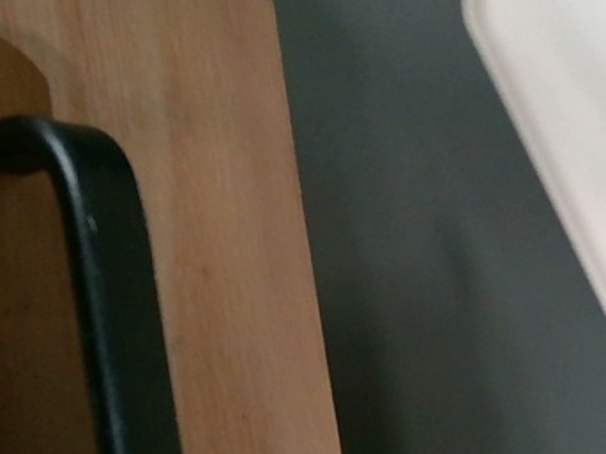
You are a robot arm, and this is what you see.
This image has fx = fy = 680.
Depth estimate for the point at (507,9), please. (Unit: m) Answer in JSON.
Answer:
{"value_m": 0.350}
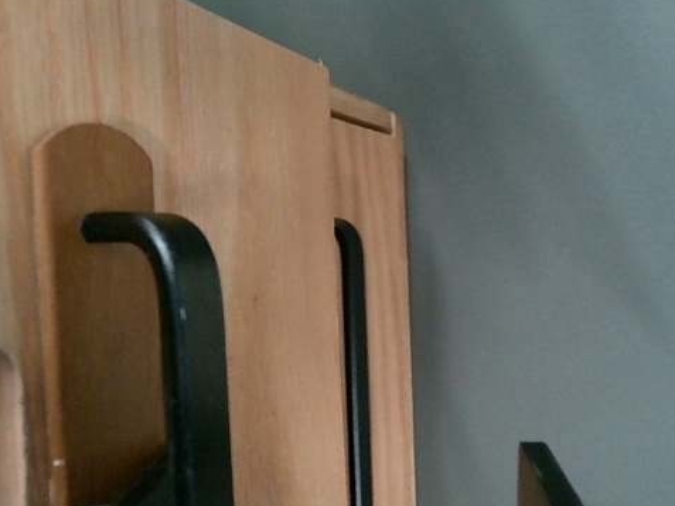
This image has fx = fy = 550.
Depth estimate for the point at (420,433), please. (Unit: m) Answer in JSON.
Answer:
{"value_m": 0.399}
